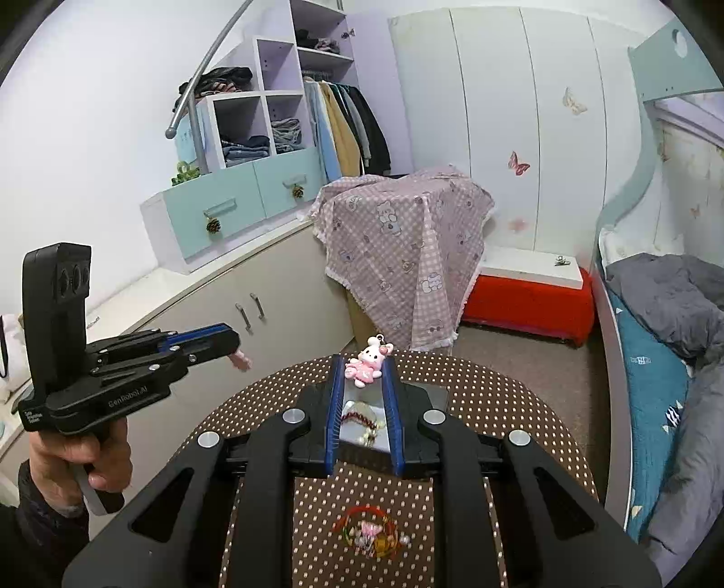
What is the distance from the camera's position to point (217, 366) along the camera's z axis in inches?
31.70

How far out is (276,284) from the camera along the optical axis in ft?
3.213

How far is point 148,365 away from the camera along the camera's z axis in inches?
4.92

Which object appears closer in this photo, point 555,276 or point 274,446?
point 274,446

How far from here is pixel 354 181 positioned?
116.3cm

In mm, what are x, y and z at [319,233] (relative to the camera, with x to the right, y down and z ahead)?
(-166, -245, 1095)

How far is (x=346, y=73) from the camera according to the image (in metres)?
1.257

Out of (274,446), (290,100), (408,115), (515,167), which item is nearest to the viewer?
(274,446)

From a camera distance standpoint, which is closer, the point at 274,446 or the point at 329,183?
the point at 274,446

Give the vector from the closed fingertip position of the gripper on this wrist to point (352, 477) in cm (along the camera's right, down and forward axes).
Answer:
(-1.0, 17.3, 14.3)

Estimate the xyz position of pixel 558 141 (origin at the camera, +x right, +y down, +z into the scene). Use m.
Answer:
(0.991, -0.771, 0.983)

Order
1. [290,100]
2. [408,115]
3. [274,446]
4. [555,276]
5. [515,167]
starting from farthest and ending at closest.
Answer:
[408,115]
[515,167]
[555,276]
[290,100]
[274,446]

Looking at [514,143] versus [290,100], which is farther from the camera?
[514,143]

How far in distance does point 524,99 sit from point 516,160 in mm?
352

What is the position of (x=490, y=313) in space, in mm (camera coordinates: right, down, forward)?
(669, 97, 1338)

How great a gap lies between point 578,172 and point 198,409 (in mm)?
1935

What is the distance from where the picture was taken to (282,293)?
1.008m

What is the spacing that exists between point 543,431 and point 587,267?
4.748 ft

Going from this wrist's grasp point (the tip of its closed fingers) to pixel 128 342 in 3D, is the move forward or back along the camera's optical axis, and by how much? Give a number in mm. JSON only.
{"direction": "forward", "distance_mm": 24}

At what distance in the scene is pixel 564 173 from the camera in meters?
1.051

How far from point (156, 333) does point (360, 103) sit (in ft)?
4.815

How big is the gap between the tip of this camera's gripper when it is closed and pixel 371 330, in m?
1.192

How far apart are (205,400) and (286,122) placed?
3.734 feet

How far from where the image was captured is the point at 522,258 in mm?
1294

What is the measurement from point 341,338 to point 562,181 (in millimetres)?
1422

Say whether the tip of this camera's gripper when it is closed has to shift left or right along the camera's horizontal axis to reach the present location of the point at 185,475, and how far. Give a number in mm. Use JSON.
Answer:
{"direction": "left", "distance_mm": 44}

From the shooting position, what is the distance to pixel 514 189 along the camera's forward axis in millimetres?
1258
